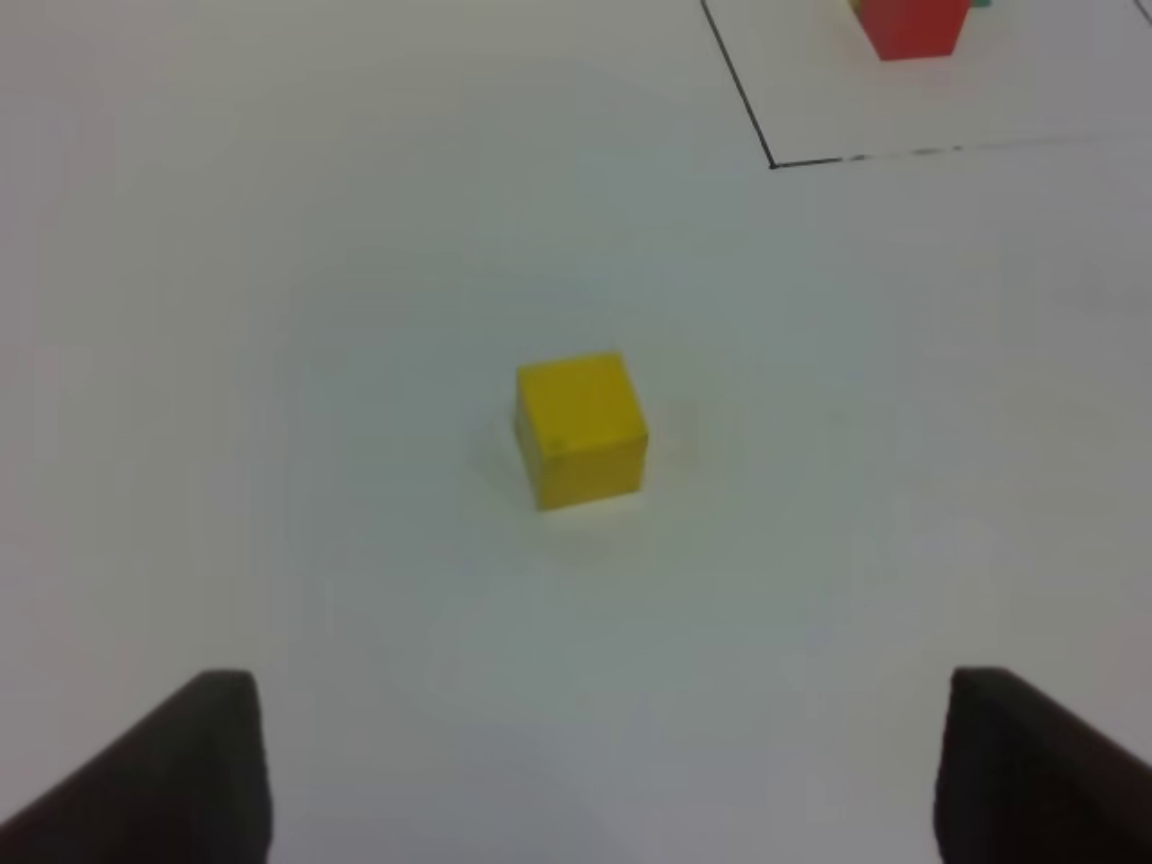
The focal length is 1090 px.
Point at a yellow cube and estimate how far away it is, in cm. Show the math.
Location: (582, 432)
Edges: (566, 360), (595, 497)
Apparent span = √((595 − 566)² + (497 − 360)²) = 140 px
True span ≈ 5.2 cm
Distance from the camera = focal length × true span ÷ apparent span = 1090 × 5.2 ÷ 140 = 40.5 cm
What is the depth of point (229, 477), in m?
0.41
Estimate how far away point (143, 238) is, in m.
0.48
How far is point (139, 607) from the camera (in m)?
0.38
